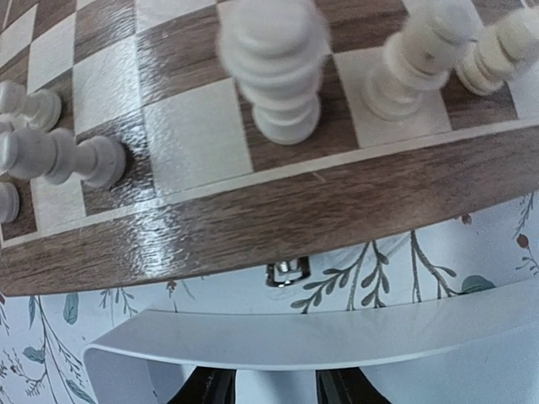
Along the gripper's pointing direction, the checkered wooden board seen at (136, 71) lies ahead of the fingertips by 31 millimetres.
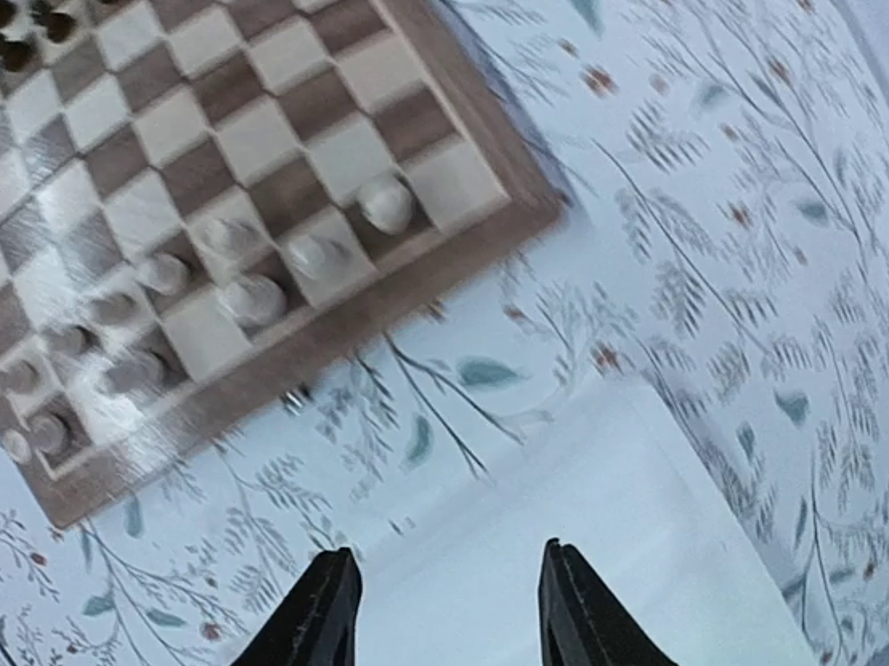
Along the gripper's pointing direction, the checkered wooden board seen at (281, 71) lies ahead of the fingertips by 179 millimetres.
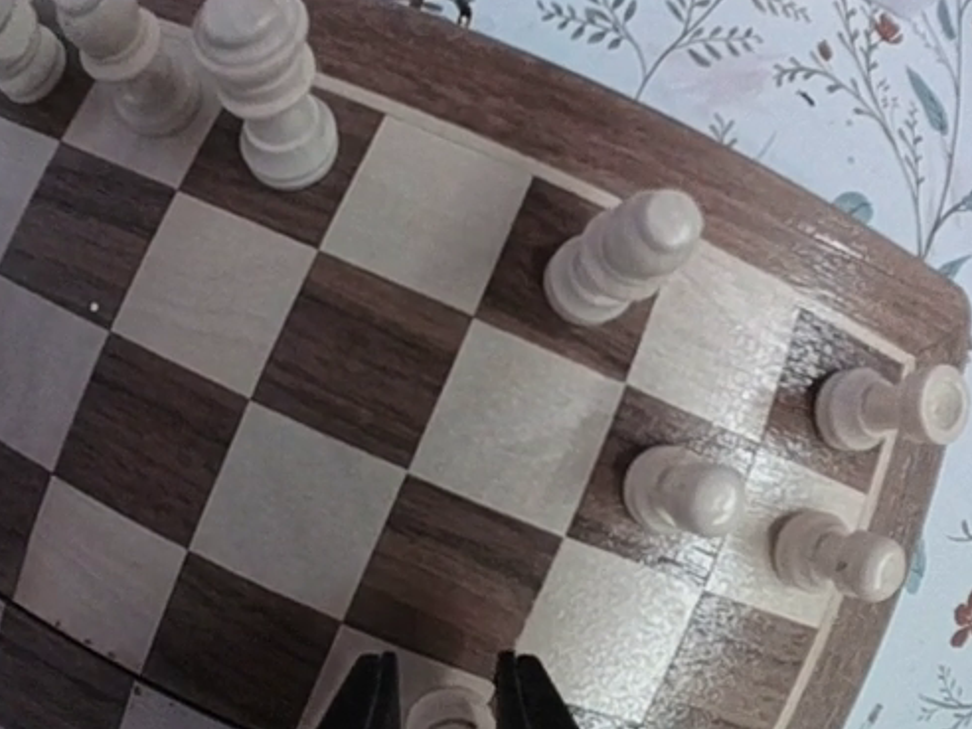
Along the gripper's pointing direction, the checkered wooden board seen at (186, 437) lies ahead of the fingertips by 33 millimetres.
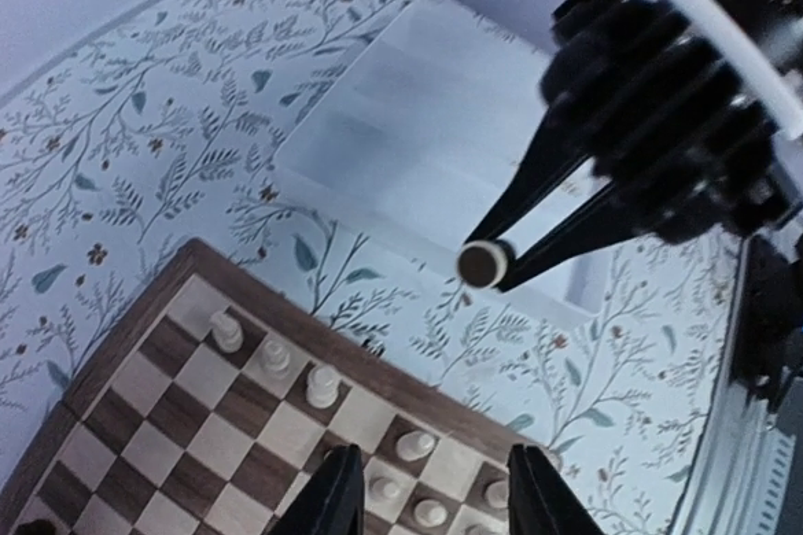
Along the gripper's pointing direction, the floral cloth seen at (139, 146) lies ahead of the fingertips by 270 millimetres.
